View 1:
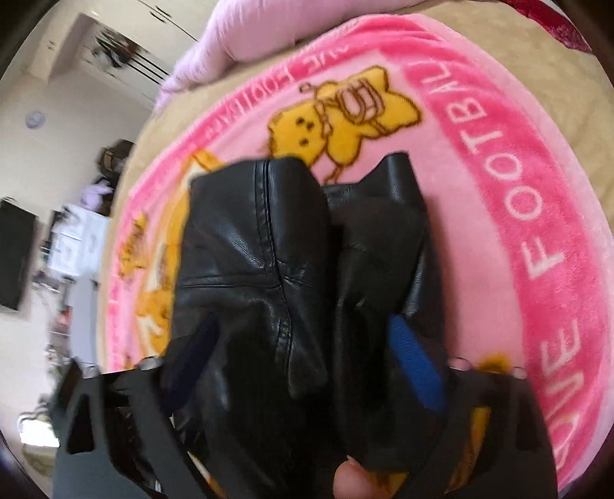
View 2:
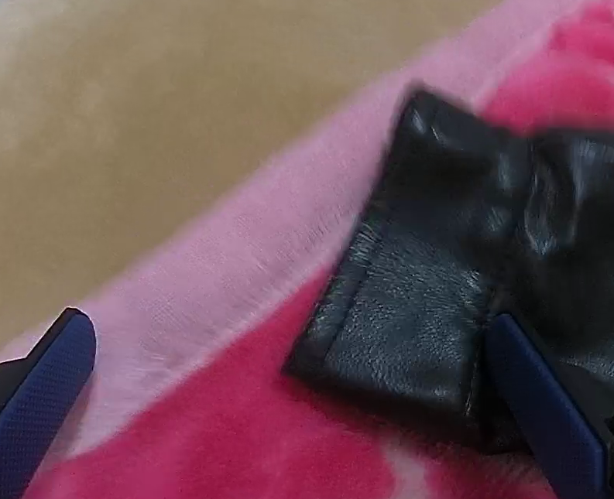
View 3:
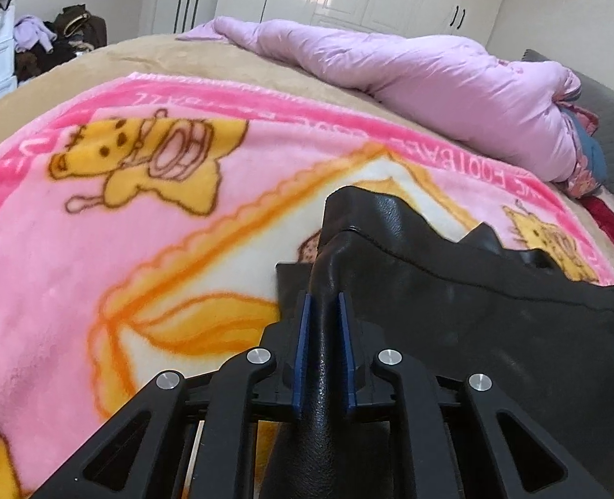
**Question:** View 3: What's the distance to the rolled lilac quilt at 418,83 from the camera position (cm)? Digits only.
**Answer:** 59.0

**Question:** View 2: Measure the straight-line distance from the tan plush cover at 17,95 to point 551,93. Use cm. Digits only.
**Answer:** 26.7

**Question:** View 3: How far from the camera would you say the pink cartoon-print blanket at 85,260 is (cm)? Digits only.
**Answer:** 16.0

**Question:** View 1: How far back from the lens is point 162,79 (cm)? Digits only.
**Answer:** 204.7

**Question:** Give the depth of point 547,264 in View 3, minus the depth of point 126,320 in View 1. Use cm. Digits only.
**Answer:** -21.5

